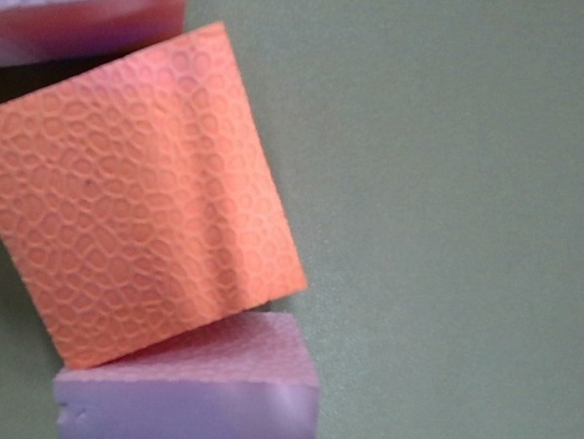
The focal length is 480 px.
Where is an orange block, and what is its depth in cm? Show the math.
Position in the image: (122, 180)
Edge pixels: (82, 74), (178, 333)
Span in pixels = sqrt((178 - 82)**2 + (333 - 74)**2) = 276 px
Physical span ~ 5.7 cm
Depth = focal length * physical span / span in pixels = 480 * 5.7 / 276 = 9.9 cm
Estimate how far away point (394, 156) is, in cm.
16.6
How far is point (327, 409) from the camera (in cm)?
19.2
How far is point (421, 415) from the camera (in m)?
0.198
